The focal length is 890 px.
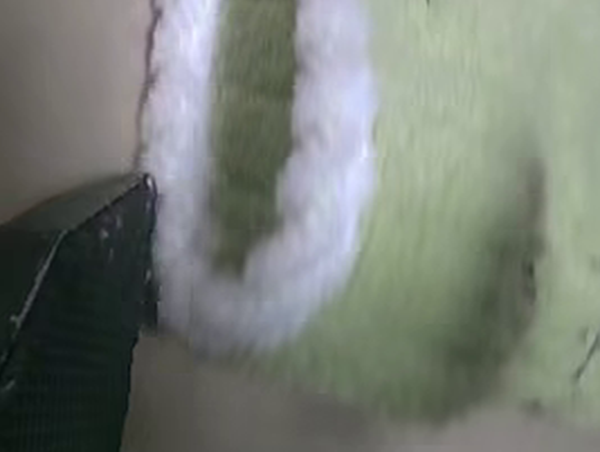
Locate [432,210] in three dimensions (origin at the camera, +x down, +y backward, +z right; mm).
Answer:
(-2, -110, 16)

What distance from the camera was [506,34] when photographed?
0.425 ft

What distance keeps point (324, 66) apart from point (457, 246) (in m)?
0.033

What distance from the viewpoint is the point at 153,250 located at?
0.098 m

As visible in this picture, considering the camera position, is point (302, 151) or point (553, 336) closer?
point (302, 151)

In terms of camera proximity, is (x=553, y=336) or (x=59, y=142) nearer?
(x=59, y=142)

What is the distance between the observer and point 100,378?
0.085 meters

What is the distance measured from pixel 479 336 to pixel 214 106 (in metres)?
0.049

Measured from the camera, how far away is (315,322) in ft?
0.337

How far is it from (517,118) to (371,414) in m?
0.047

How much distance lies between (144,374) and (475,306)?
47mm

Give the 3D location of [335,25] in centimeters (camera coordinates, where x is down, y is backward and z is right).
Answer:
(-2.2, -9.6, 0.4)

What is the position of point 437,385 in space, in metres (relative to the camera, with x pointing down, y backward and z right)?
(0.022, -0.123, 0.019)

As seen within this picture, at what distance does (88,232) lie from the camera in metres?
0.082

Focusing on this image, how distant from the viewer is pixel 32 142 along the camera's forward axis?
0.297 feet

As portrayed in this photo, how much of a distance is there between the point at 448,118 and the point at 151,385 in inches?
1.96

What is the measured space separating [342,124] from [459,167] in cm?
2.6

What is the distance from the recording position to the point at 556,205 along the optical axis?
0.430ft

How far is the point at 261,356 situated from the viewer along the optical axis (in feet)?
0.335

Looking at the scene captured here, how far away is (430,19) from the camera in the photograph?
116 millimetres
